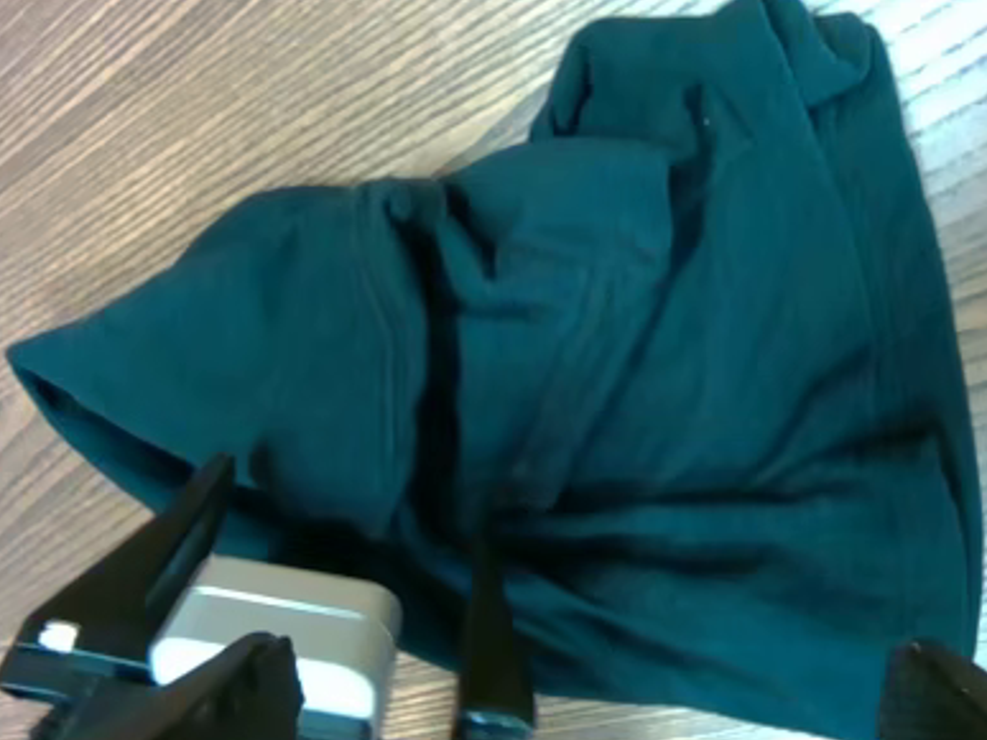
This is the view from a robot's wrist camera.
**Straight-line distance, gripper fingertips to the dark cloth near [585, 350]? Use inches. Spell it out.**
eight inches

